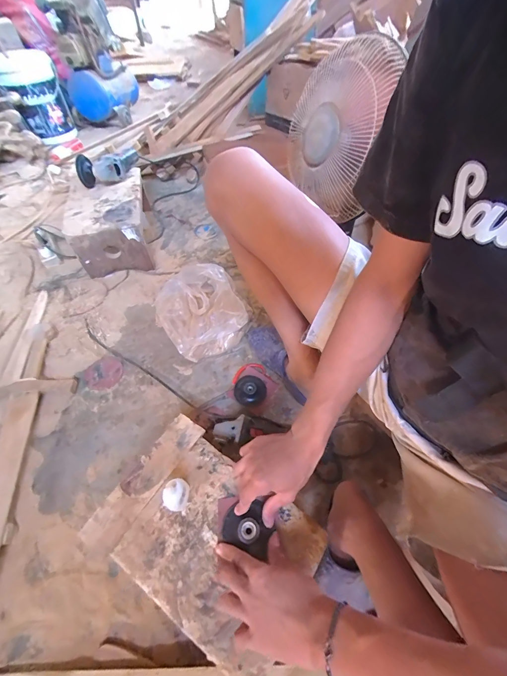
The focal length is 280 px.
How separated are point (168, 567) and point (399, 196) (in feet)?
1.844

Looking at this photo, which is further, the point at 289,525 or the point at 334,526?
the point at 334,526

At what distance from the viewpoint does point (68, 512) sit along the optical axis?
0.601 metres

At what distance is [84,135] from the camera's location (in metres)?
1.751

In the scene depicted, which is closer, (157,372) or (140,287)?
(157,372)

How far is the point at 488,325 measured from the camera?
0.257 metres

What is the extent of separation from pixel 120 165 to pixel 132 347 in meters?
0.623

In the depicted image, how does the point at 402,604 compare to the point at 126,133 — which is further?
the point at 126,133

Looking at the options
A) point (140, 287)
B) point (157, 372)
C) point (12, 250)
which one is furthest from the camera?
point (12, 250)

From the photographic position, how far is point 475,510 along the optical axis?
33.2cm

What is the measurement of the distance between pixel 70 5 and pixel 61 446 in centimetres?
201.1

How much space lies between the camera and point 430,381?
350mm

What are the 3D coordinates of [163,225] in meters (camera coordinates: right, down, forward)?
(-0.374, -0.469, 1.182)

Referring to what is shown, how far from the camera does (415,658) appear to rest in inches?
8.95

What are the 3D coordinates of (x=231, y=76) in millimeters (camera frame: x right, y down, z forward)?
(-86, -1041, 1135)

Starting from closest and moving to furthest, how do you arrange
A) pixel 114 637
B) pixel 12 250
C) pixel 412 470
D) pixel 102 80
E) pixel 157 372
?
pixel 412 470
pixel 114 637
pixel 157 372
pixel 12 250
pixel 102 80

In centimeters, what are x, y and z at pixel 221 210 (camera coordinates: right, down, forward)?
(-4.9, -19.7, 44.1)

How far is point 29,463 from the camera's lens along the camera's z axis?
2.181 ft

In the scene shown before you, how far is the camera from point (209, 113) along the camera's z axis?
1213 millimetres

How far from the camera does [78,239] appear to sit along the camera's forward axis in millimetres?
873

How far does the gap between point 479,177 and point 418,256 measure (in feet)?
0.469

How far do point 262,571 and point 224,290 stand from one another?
58.5 centimetres

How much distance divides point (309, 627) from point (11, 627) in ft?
1.858
